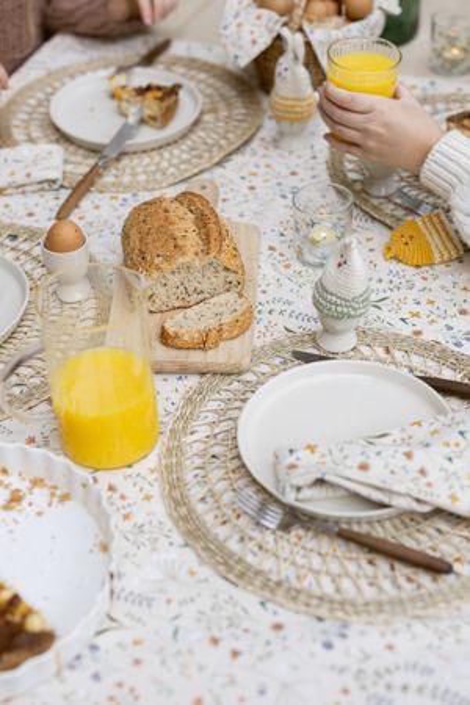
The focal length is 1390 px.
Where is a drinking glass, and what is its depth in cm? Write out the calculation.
Location: (372, 80)
Edge pixels: (359, 38), (383, 195)
Apparent size = √((383 - 359)² + (195 - 38)²) = 159 px
Physical size ≈ 17.9 cm
Depth = focal length × physical size / apparent size = 1390 × 17.9 / 159 = 156.5 cm
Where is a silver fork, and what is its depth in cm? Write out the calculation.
Location: (367, 541)
Edge pixels: (237, 500), (451, 569)
Apparent size = √((451 - 237)² + (569 - 500)²) = 225 px
Physical size ≈ 19.4 cm
Depth = focal length × physical size / apparent size = 1390 × 19.4 / 225 = 119.8 cm
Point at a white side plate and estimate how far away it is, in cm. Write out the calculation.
Location: (329, 420)
Edge pixels: (240, 451), (430, 387)
Apparent size = √((430 - 240)² + (451 - 387)²) = 200 px
Physical size ≈ 18.7 cm
Depth = focal length × physical size / apparent size = 1390 × 18.7 / 200 = 130.0 cm
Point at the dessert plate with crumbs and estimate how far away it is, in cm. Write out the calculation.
Location: (105, 118)
Edge pixels: (49, 112), (201, 107)
Apparent size = √((201 - 49)² + (112 - 107)²) = 152 px
Physical size ≈ 19.5 cm
Depth = focal length × physical size / apparent size = 1390 × 19.5 / 152 = 178.3 cm
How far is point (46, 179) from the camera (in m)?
1.631
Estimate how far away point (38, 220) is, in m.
1.592
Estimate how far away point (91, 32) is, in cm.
197.2
